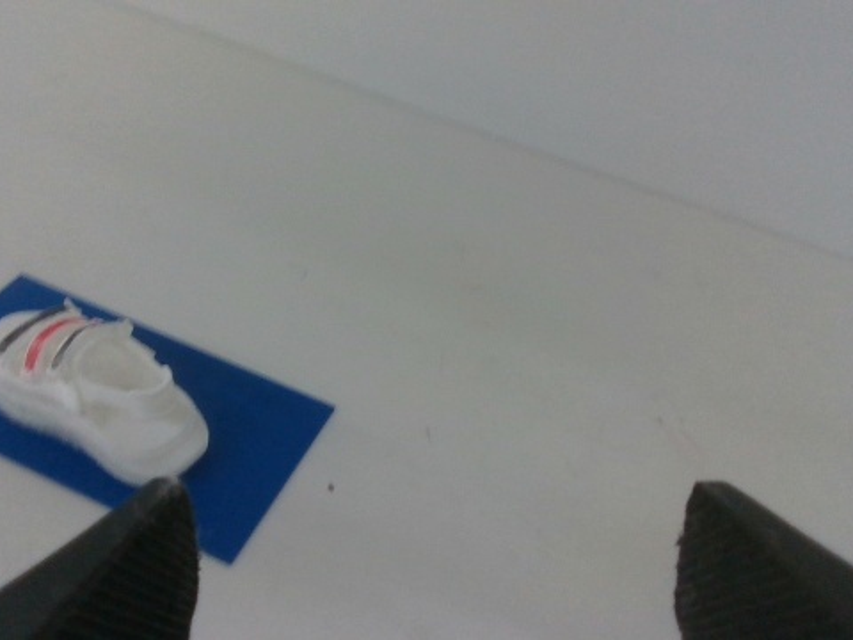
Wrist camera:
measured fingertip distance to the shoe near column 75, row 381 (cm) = 27
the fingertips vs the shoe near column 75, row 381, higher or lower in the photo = lower
